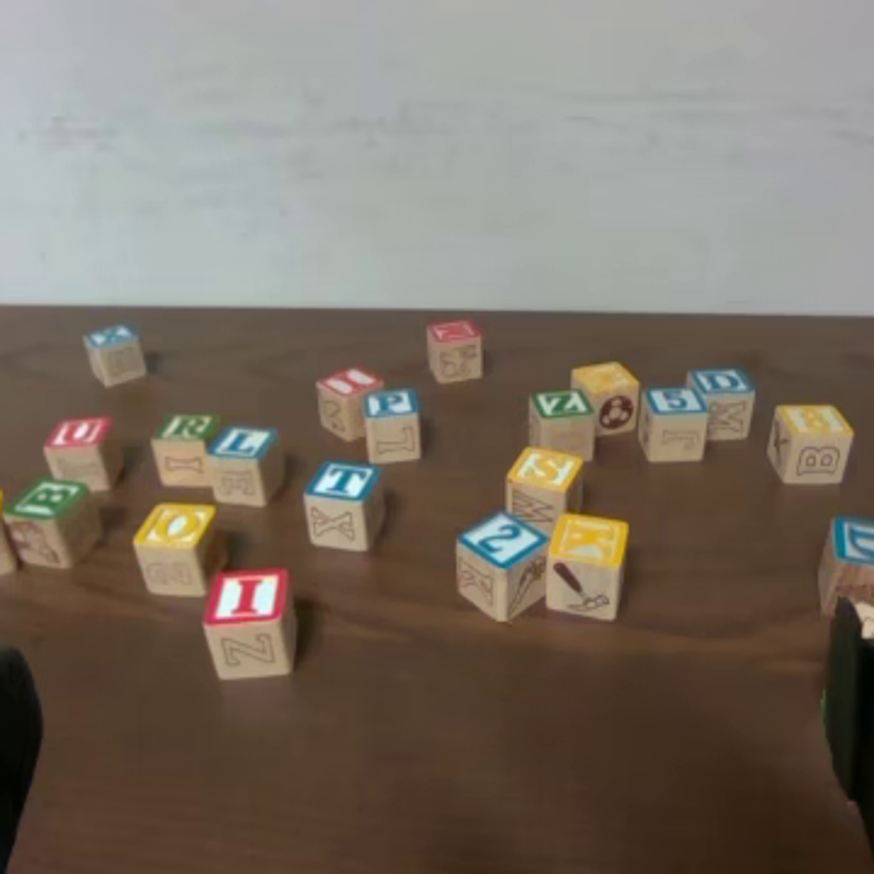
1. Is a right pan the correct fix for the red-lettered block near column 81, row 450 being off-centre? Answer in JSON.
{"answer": "no"}
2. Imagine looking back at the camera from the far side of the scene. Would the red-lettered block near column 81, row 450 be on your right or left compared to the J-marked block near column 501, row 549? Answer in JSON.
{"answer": "right"}
